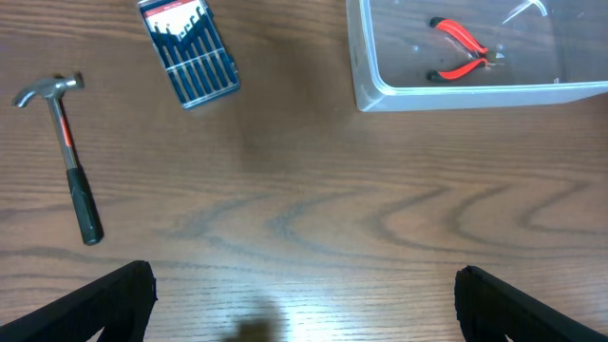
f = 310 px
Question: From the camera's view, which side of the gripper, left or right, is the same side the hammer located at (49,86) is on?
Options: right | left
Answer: left

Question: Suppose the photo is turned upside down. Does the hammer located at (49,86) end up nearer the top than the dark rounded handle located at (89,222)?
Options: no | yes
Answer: no

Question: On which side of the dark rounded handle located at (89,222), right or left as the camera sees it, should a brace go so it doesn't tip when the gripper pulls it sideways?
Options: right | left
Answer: right

